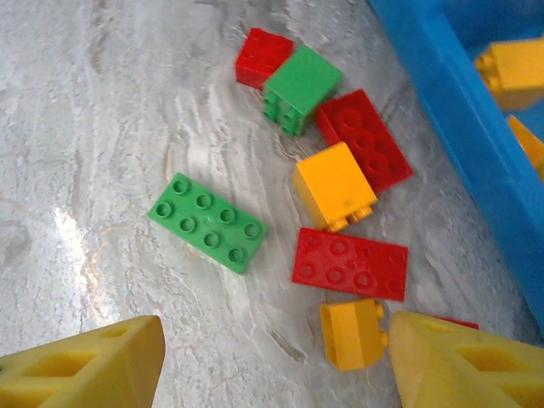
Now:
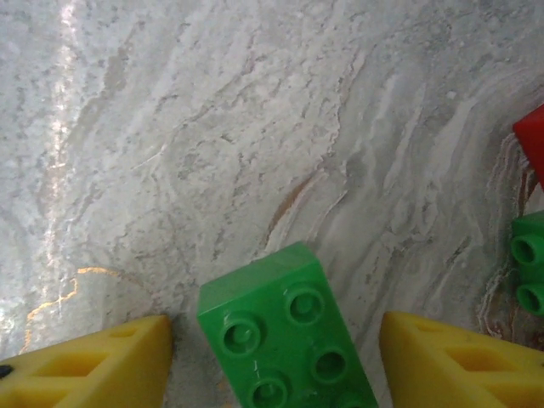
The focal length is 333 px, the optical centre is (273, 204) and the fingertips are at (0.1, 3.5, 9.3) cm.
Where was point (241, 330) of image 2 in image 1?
[162, 207]
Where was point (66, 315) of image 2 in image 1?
[105, 254]
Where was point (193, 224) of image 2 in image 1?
[134, 191]
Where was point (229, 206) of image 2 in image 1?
[144, 176]
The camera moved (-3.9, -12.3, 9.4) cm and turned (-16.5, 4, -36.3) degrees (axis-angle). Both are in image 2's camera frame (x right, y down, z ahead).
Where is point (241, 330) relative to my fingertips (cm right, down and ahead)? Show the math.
Same point in image 1: (162, 207)
Lens distortion: small
Corrected for the turn = (162, 207) rotated by (16.5, -4, 36.3) degrees = (181, 32)
Parallax in y = 32 − 330 = -298 px
Pixels from centre = 32 − 204 = -172 px
Depth = (focal length × move down − pixels from centre × move ahead) / parallax = (333 × (-12.3) − (-172) × 9.4) / (-298) = (-4095.9 − (-1616.8)) / (-298) = -2479.1 / (-298) = 8.3 cm
Right of the camera = (x − centre x) × depth / focal length = (241 − 273) × 8.3 / 333 = -0.8 cm
Down from the camera = (y − centre y) × depth / focal length = (330 − 204) × 8.3 / 333 = 3.1 cm
Offset = (right, down, depth) − fingertips = (-0.8, 3.1, 8.3) − (0.1, 3.5, 9.3) = (-0.9, -0.4, -1.0) cm
Would the fingertips close on that exact spot? yes
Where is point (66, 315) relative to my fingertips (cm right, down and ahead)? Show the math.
Same point in image 1: (105, 254)
Lens distortion: small
Corrected for the turn = (105, 254) rotated by (16.5, -4, 36.3) degrees = (102, 37)
Parallax in y = 37 − 315 = -278 px
Pixels from centre = 37 − 204 = -167 px
Depth = (focal length × move down − pixels from centre × move ahead) / parallax = (333 × (-12.3) − (-167) × 9.4) / (-278) = (-4095.9 − (-1569.8)) / (-278) = -2526.1 / (-278) = 9.1 cm
Right of the camera = (x − centre x) × depth / focal length = (66 − 273) × 9.1 / 333 = -5.7 cm
Down from the camera = (y − centre y) × depth / focal length = (315 − 204) × 9.1 / 333 = 3.0 cm
Offset = (right, down, depth) − fingertips = (-5.7, 3.0, 9.1) − (0.1, 3.5, 9.3) = (-5.8, -0.5, -0.2) cm
Would the fingertips close on that exact spot? no
